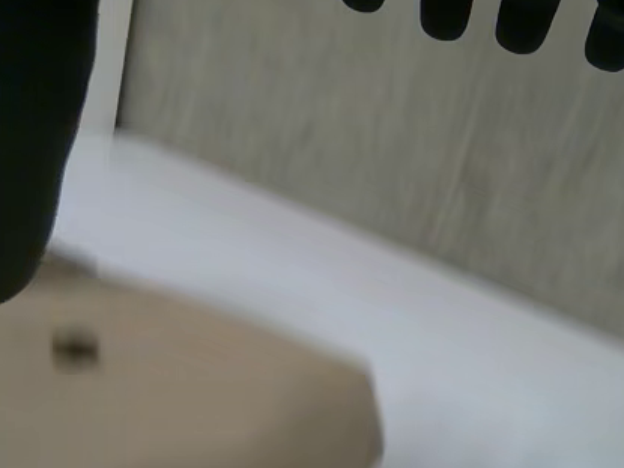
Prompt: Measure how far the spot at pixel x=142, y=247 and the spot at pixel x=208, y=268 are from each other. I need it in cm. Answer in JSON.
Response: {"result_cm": 6.4}

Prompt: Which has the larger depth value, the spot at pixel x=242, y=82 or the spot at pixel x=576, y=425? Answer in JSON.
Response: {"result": "spot at pixel x=242, y=82"}

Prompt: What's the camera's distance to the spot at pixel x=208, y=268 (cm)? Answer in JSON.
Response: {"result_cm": 53.7}

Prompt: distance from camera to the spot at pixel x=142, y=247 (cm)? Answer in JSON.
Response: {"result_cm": 54.5}

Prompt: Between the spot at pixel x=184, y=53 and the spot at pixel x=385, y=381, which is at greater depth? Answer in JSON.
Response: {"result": "spot at pixel x=184, y=53"}

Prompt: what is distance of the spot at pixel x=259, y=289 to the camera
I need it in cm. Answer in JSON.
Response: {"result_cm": 52.0}

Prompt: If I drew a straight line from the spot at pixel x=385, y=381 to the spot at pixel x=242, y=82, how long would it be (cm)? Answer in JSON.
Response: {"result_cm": 55.4}

